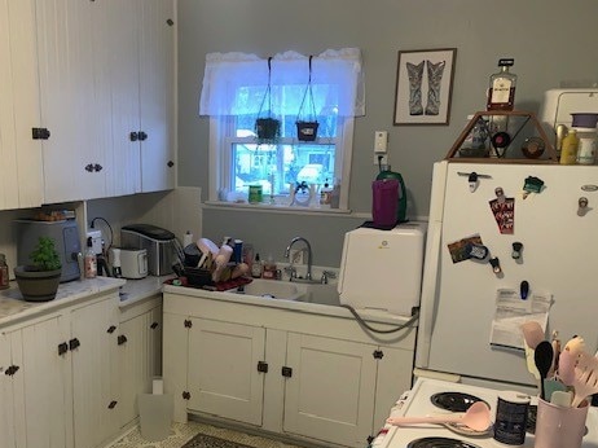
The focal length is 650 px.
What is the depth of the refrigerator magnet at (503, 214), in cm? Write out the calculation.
Edge pixels: (501, 187), (501, 234)
Physical size across the line of sight ~ 19.7 cm
Size in pixels = 234 - 187 = 47 px
Distance from the camera = focal length * physical size / size in pixels = 650 * 19.7 / 47 = 272.4 cm
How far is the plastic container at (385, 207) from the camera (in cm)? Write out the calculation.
Edge pixels: (386, 178), (386, 229)
Physical size across the line of sight ~ 25.9 cm
Size in pixels = 229 - 178 = 51 px
Distance from the camera = focal length * physical size / size in pixels = 650 * 25.9 / 51 = 330.1 cm
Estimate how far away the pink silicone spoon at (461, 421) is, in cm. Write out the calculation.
Edge pixels: (388, 418), (491, 417)
Physical size across the line of sight ~ 28.9 cm
Size in pixels = sqrt((491 - 388)**2 + (418 - 417)**2) = 103 px
Distance from the camera = focal length * physical size / size in pixels = 650 * 28.9 / 103 = 182.4 cm
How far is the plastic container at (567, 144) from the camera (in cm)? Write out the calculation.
Edge pixels: (571, 128), (566, 165)
Physical size across the line of sight ~ 15.1 cm
Size in pixels = sqrt((571 - 566)**2 + (165 - 128)**2) = 37 px
Distance from the camera = focal length * physical size / size in pixels = 650 * 15.1 / 37 = 265.3 cm
